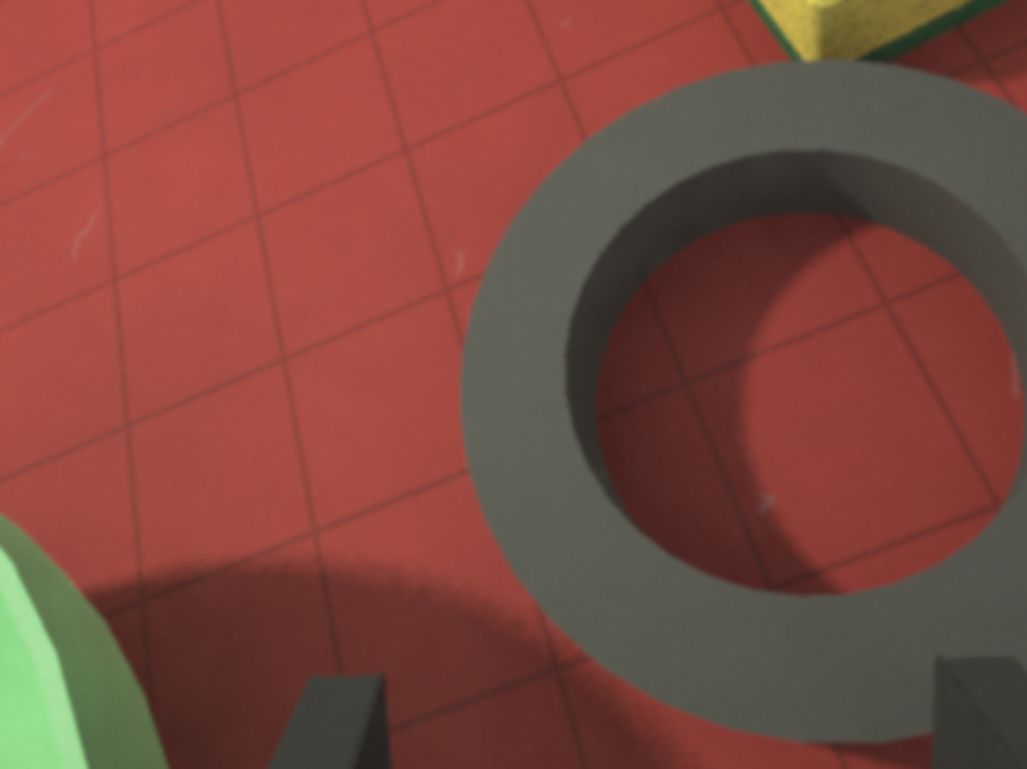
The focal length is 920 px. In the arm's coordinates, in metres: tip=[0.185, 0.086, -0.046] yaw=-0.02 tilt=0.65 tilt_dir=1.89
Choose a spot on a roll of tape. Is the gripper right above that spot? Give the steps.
Roll of tape: pixel (941, 195)
Where the gripper would land, going straight down: (704, 730)
Gap right in the picture: about 0.050 m
Gap up in the picture: about 0.081 m
Picture right, in the arm's axes = (cos(yaw), sin(yaw)) = (cos(-0.02), sin(-0.02)) = (1.000, -0.020)
Picture up, in the arm's axes = (-sin(yaw), cos(yaw)) = (0.020, 1.000)
Move = gap right * picture right + gap up * picture up = 0.050 * (1.000, -0.020) + 0.081 * (0.020, 1.000) = (0.052, 0.080) m
Target = tip + move = (0.185, 0.086) + (0.052, 0.080) = (0.237, 0.166) m
Distance to move = sqrt(0.052^2 + 0.080^2) = 0.095 m
Lined up (within 0.02 m)? 0.095 >= 0.02, so no
